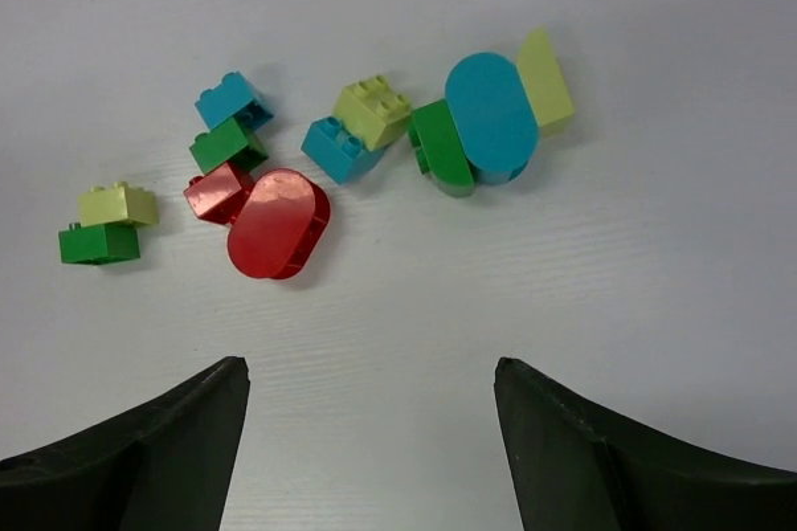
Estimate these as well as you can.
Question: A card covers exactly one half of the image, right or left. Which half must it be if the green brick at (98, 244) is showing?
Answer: right

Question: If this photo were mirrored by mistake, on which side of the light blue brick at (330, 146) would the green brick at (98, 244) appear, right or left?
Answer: right

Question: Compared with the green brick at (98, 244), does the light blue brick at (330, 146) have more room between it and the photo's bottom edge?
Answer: yes

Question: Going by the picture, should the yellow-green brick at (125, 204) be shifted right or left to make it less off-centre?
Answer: right

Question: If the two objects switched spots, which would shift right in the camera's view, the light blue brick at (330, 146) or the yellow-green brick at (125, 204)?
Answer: the yellow-green brick

